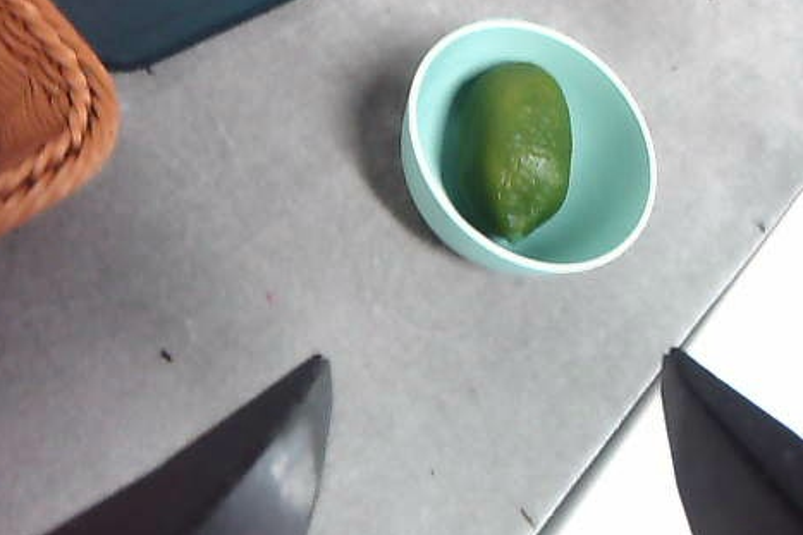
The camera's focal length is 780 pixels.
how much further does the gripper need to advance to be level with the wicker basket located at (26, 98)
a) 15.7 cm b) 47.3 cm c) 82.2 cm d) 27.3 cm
a)
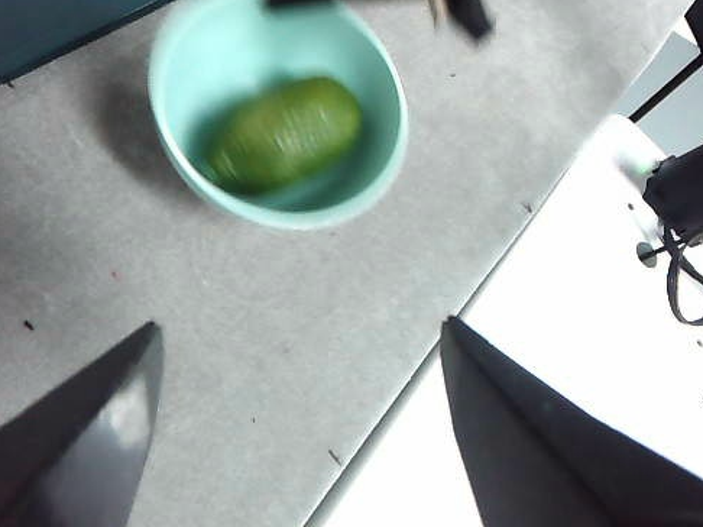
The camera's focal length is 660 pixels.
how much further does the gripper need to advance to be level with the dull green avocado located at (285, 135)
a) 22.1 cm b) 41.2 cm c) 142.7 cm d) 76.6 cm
a)
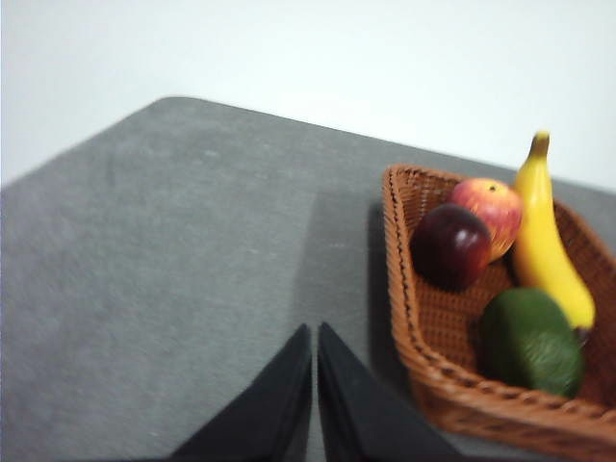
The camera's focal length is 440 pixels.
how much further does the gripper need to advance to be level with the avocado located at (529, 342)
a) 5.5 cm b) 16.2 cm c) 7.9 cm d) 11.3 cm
d)
